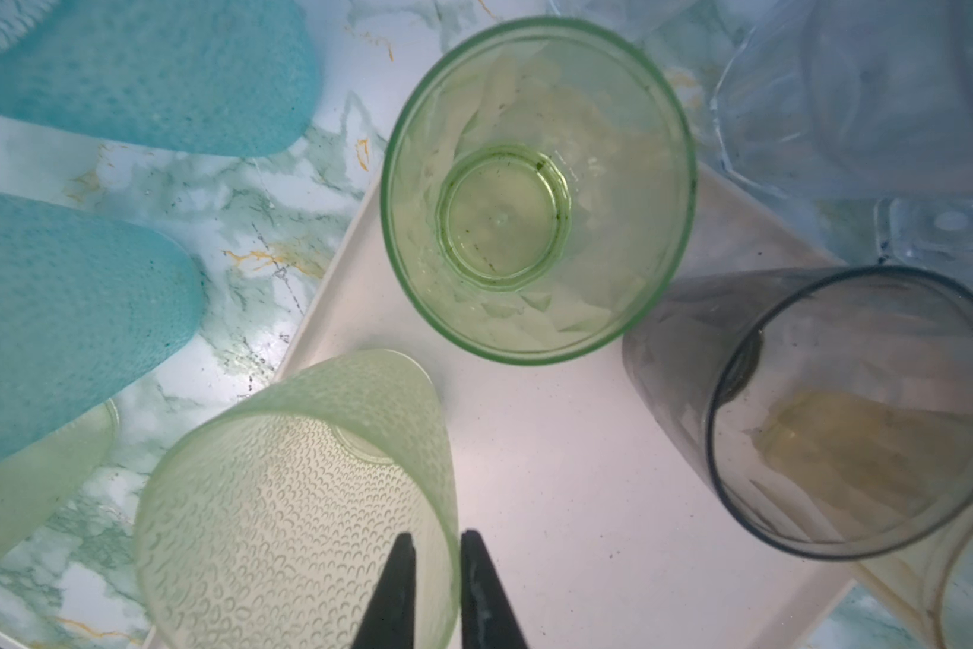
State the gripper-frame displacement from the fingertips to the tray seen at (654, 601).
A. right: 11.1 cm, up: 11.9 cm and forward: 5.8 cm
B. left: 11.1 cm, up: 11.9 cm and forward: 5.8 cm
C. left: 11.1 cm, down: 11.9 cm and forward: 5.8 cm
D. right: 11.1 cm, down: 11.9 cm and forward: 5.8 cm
D.
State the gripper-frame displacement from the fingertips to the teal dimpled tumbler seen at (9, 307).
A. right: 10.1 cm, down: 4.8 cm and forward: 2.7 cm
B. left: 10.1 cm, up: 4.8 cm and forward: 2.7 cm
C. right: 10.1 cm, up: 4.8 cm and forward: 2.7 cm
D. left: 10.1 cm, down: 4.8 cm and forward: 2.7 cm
B.
